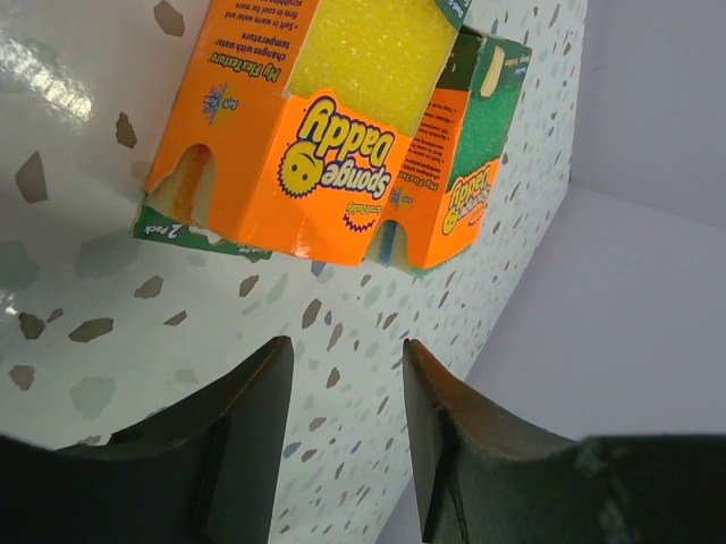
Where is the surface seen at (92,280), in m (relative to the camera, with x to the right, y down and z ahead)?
(-0.090, 0.002, 0.141)

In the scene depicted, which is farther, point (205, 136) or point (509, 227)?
point (509, 227)

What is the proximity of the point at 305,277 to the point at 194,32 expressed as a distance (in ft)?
0.42

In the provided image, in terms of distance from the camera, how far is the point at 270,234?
13.1 cm

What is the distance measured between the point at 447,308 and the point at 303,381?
222 mm

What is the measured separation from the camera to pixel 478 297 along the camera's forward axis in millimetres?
548

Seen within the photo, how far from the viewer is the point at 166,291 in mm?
167

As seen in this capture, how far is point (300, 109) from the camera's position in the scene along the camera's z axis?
0.12 m

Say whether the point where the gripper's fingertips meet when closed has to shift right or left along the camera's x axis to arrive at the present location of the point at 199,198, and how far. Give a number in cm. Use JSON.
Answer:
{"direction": "left", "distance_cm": 4.3}

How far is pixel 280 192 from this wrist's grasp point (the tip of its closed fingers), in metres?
0.06

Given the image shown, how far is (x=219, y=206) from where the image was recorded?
12.4 cm

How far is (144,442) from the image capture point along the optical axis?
68 millimetres

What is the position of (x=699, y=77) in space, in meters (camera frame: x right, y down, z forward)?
(0.350, -0.211, 0.465)

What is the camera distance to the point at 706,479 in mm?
32

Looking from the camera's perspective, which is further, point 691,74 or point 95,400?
point 691,74

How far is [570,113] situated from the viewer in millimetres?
546

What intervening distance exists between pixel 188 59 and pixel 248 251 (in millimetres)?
79

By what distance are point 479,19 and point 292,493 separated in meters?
0.36

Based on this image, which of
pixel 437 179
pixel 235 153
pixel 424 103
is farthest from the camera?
pixel 437 179

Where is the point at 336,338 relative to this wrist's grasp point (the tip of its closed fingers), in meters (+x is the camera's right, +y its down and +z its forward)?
(-0.014, 0.017, 0.144)

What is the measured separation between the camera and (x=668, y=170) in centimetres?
61.7

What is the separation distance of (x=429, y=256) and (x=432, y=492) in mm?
164

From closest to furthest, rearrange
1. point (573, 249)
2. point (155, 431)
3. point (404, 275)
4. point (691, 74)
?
point (155, 431) → point (404, 275) → point (691, 74) → point (573, 249)

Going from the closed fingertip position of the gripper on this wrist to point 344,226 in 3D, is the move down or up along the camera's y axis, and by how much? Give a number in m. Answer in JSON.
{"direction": "up", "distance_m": 0.042}

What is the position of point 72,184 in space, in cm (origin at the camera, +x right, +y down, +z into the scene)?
(-8.5, -2.6, 12.5)

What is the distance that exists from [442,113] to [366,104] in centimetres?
7.1
